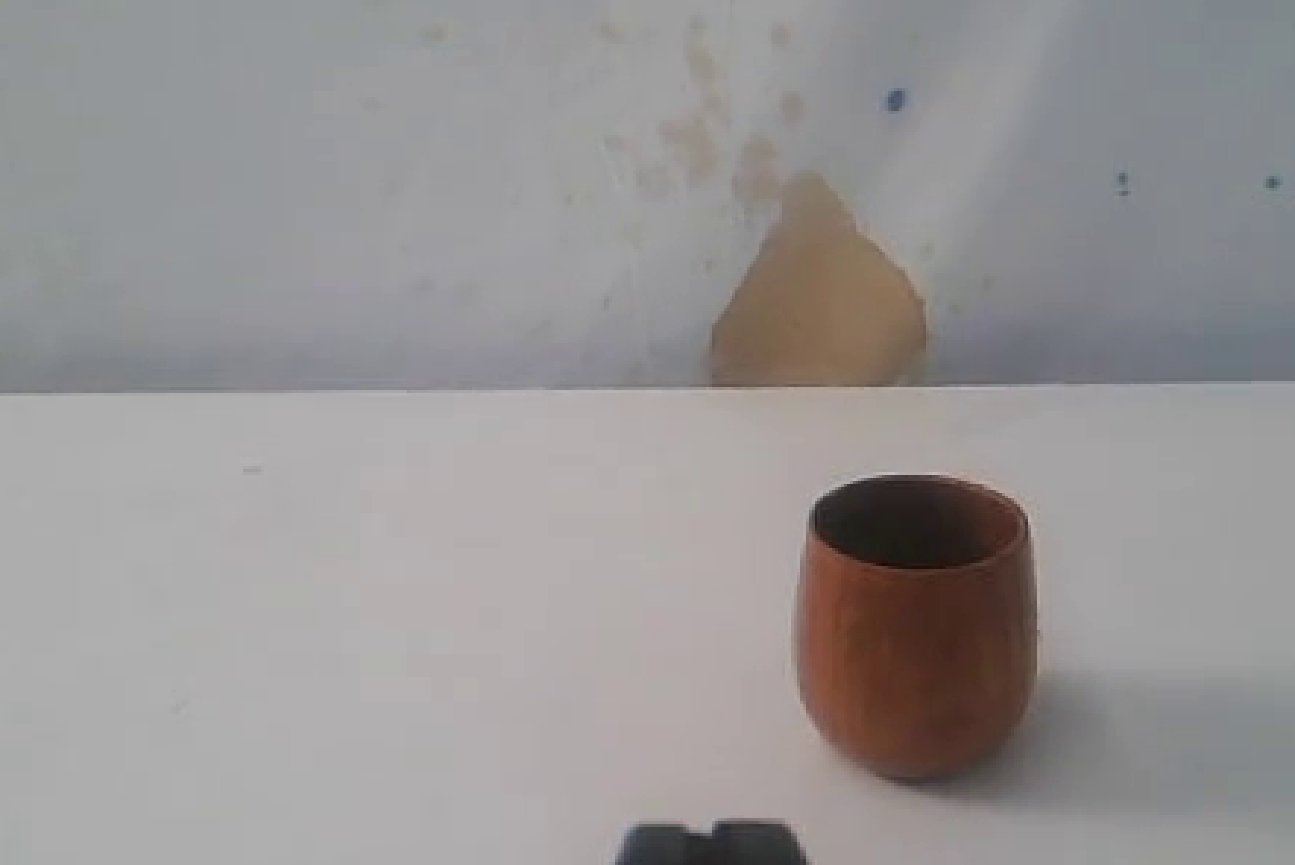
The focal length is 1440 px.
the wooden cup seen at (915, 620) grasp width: 7.1 cm
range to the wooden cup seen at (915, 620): 41.0 cm
